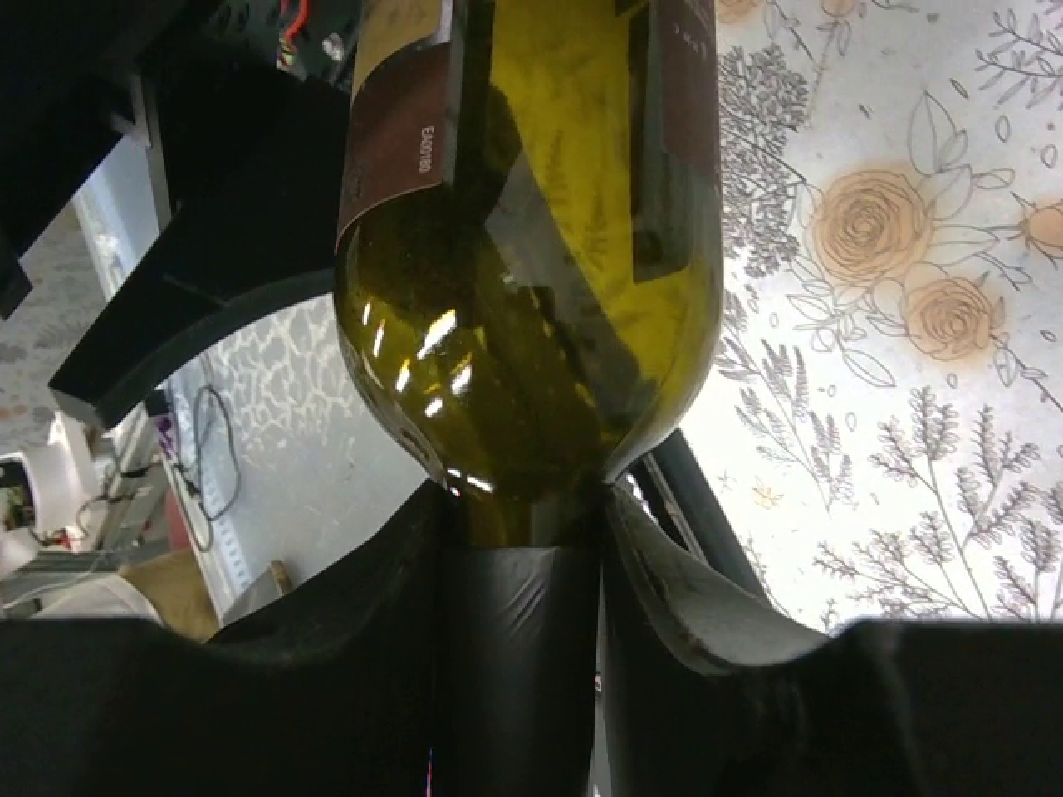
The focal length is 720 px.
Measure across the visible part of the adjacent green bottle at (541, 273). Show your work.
Real span ~ 6.6 cm
Opposite edges: (338, 273), (721, 273)
Span in the image = 721 - 338 = 383 px
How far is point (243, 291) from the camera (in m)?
0.16
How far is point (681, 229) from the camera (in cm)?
11.8
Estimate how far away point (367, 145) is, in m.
0.12
